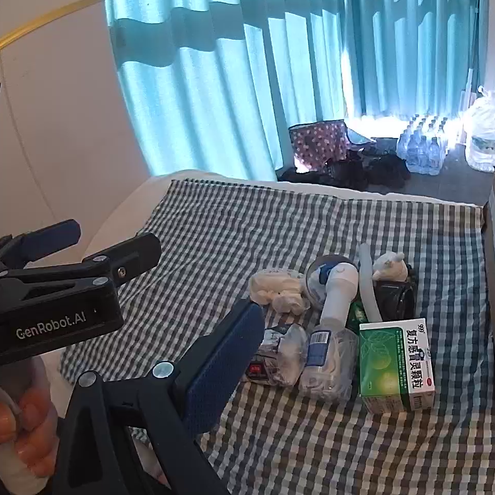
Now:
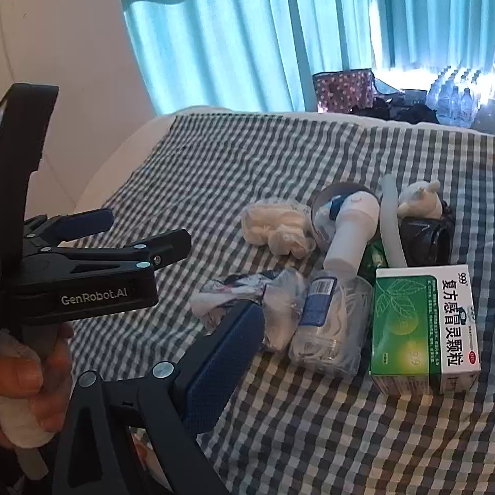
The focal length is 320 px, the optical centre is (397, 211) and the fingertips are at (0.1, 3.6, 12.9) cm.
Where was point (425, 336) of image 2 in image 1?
[396, 369]
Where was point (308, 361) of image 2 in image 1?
[313, 391]
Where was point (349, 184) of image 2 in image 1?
[333, 255]
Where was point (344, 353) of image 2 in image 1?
[340, 384]
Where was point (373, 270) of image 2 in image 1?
[356, 324]
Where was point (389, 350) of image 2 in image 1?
[371, 379]
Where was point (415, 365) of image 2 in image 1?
[390, 389]
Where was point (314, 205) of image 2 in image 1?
[307, 273]
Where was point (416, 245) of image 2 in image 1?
[388, 303]
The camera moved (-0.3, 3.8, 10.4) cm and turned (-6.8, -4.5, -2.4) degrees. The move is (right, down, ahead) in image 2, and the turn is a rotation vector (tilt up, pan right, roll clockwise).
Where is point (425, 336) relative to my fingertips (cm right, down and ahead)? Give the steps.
Same point in image 1: (396, 369)
Lens distortion: too large to triangulate
Estimated depth: about 21.2 cm
Right of the camera: about 2.0 cm
Down from the camera: about 8.8 cm
Offset = (right, down, depth) - fingertips = (2.0, 8.8, 21.2) - (0.1, 3.6, 12.9) = (1.9, 5.2, 8.3) cm
Between the fingers? no
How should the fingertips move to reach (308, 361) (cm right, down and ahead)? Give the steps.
Same point in image 1: (313, 391)
Lens distortion: too large to triangulate
Estimated depth: about 24.5 cm
Right of the camera: about -7.7 cm
Down from the camera: about 12.9 cm
Offset = (right, down, depth) - fingertips = (-7.7, 12.9, 24.5) - (0.1, 3.6, 12.9) = (-7.8, 9.3, 11.6) cm
Between the fingers? no
